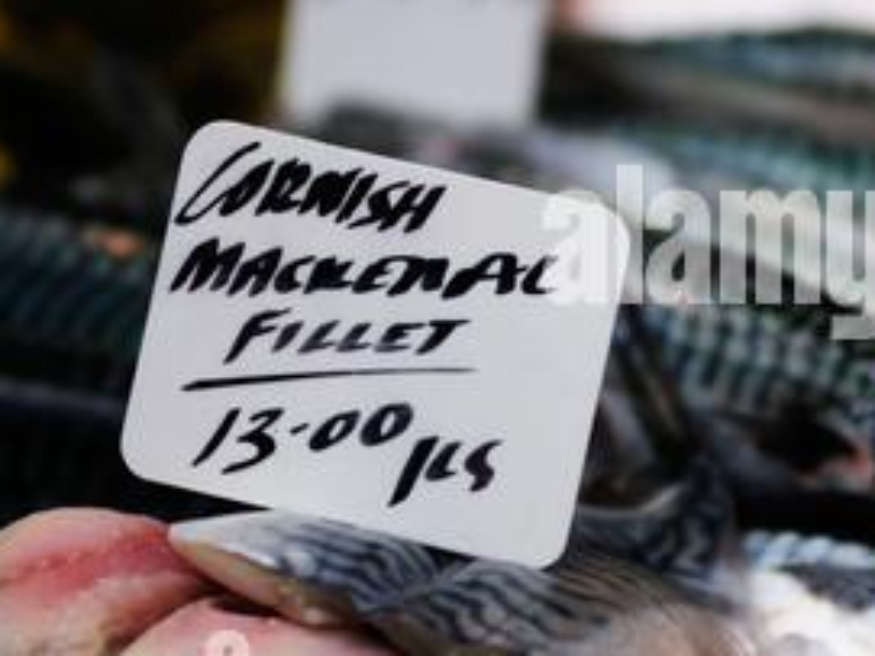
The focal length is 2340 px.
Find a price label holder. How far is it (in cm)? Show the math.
Location: (376, 344)
Edge pixels: (156, 285), (595, 395)
Size in the image = √((595 - 156)² + (395 - 285)²) = 453 px
Actual size ≈ 8.9 cm
Distance = focal length · actual size / size in the image = 2340 · 8.9 / 453 = 46.0 cm
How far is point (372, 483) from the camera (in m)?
0.461
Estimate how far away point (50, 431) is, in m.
0.524
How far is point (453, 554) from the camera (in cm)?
46.5
